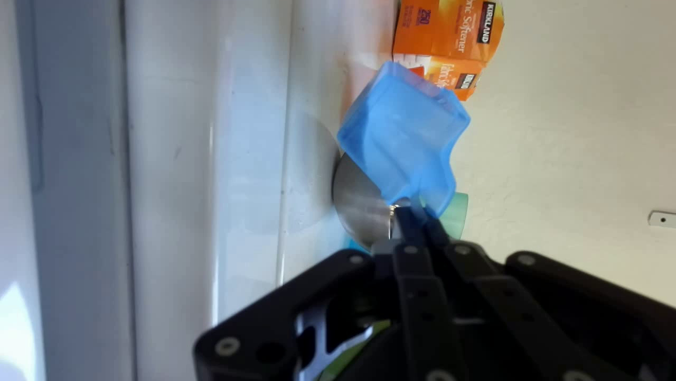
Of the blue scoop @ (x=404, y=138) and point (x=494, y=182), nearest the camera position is the blue scoop @ (x=404, y=138).
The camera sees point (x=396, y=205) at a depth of 16.4 cm.
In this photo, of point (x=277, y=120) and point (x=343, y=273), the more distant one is point (x=277, y=120).
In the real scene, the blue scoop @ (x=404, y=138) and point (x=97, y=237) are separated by 13.9 cm, point to point.
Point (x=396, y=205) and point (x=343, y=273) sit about 5.9 cm from each other.
